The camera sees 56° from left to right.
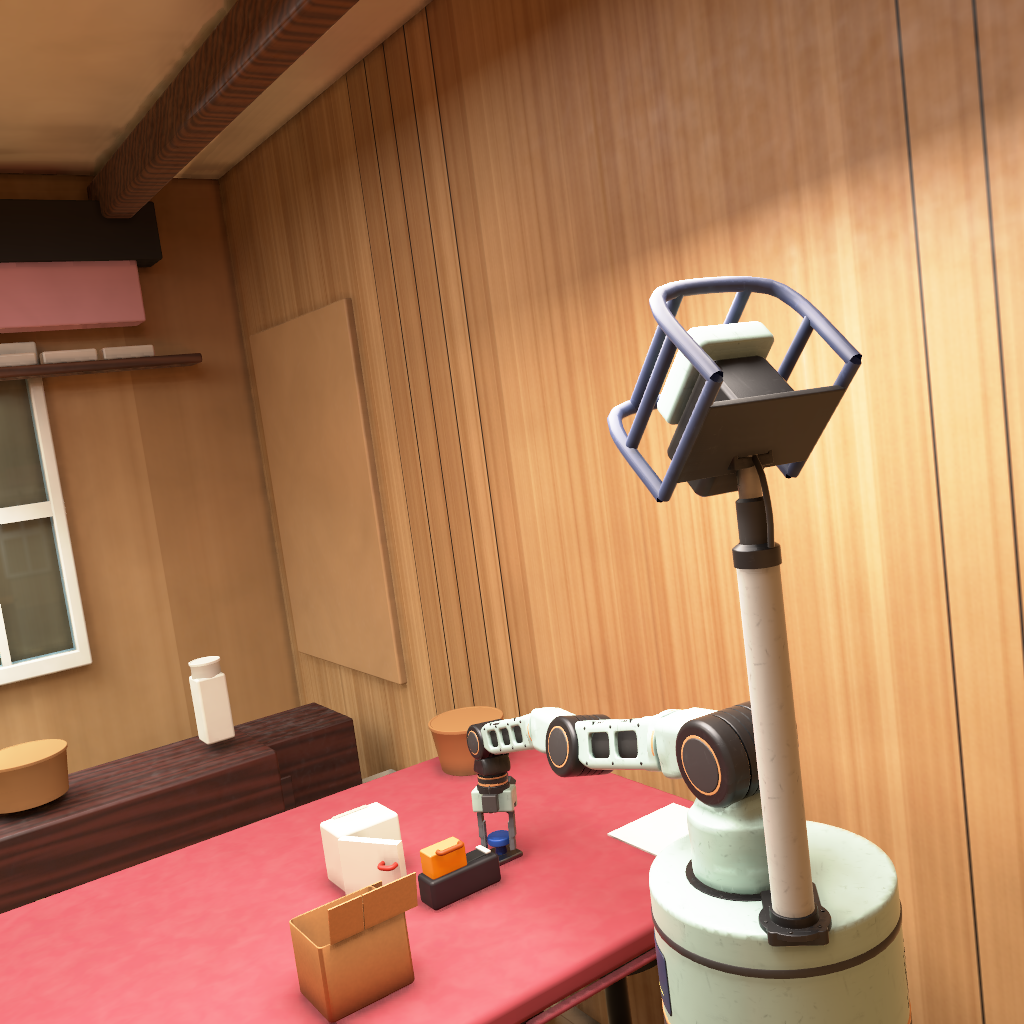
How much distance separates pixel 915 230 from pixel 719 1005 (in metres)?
1.272

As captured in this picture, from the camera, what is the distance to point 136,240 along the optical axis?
12.608 ft

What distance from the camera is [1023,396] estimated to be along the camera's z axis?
156.7 centimetres

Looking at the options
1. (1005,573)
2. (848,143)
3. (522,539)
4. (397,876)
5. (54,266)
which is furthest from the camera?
(54,266)

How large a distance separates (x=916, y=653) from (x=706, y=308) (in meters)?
0.825

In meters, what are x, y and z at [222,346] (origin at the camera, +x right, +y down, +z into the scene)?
(-1.268, -0.725, 4.246)

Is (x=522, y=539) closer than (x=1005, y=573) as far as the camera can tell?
No

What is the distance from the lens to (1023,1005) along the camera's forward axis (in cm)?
174.6

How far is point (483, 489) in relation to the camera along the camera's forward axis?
2.912m

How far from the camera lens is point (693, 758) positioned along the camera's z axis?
4.392 feet

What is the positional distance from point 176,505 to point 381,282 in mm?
1551

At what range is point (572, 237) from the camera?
2396 millimetres

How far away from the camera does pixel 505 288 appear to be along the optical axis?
2.656 m

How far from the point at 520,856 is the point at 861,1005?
928 mm

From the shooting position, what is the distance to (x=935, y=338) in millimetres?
1673

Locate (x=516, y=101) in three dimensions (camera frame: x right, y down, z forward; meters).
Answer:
(0.012, -1.053, 2.485)

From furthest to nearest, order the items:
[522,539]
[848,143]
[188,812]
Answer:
[188,812] → [522,539] → [848,143]

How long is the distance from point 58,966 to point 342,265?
7.713 feet

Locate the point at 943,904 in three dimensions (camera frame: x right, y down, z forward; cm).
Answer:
(82.2, 74.8, 184.7)

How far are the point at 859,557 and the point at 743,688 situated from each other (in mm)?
460

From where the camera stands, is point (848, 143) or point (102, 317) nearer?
point (848, 143)

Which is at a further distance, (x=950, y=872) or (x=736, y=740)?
(x=950, y=872)

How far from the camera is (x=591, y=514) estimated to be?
2.515 metres
